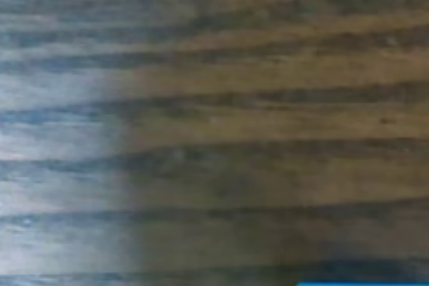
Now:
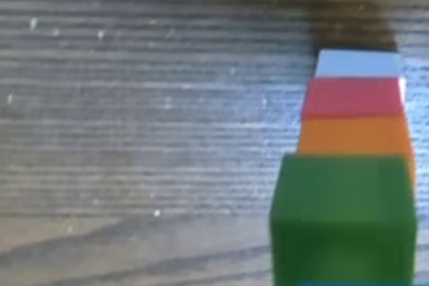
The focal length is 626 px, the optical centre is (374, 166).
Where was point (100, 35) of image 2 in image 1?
out of view
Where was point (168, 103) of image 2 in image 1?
out of view
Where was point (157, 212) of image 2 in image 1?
out of view
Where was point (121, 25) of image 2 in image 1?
out of view
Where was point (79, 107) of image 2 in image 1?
out of view
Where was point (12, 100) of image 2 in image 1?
out of view
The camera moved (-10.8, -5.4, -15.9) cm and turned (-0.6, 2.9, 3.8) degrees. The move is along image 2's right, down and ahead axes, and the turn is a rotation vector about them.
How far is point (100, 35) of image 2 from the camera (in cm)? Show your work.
Match in image 1: out of view, so can't triangulate
Estimated depth ≈ 19.5 cm
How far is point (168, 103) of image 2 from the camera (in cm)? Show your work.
Match in image 1: out of view, so can't triangulate
Estimated depth ≈ 20.6 cm
